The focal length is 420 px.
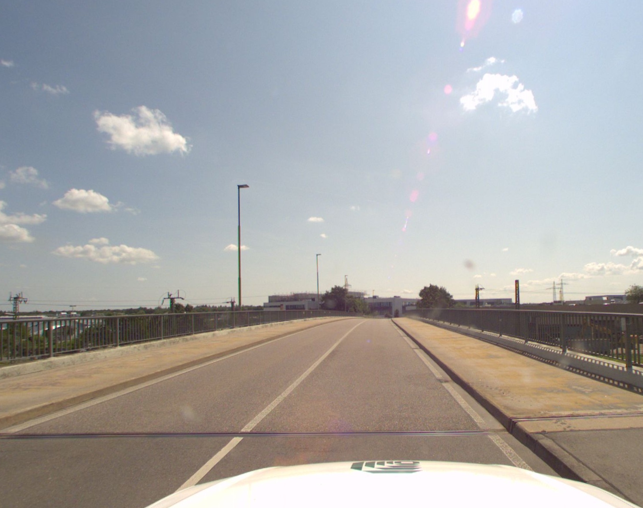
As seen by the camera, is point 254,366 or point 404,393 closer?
point 404,393

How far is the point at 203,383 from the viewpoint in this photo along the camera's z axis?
859cm

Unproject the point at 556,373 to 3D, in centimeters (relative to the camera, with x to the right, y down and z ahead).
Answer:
(445, 219, 721)

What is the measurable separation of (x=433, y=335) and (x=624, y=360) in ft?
38.6

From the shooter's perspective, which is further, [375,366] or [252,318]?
[252,318]

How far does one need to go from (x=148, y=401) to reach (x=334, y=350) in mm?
7884

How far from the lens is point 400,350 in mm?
13655

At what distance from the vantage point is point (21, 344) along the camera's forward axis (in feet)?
32.6

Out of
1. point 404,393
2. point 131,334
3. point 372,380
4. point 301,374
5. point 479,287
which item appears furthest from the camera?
point 479,287

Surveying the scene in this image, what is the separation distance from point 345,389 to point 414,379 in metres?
1.75

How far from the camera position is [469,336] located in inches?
641

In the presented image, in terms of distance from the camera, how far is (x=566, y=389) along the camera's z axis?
5907 mm

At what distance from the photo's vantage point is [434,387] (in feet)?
23.9

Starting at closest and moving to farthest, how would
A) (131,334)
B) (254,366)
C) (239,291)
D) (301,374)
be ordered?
(301,374) < (254,366) < (131,334) < (239,291)

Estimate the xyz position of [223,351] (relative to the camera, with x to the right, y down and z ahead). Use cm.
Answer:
(-302, 308, 1372)

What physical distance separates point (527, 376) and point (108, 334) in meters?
11.2

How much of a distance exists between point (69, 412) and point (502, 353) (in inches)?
376

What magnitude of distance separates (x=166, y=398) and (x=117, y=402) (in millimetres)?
699

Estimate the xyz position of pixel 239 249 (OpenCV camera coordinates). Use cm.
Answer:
(-456, -23, 2548)

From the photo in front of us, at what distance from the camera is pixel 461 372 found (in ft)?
26.1

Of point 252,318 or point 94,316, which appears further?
point 252,318

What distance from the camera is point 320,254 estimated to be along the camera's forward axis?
184ft

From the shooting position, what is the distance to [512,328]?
12.4 m
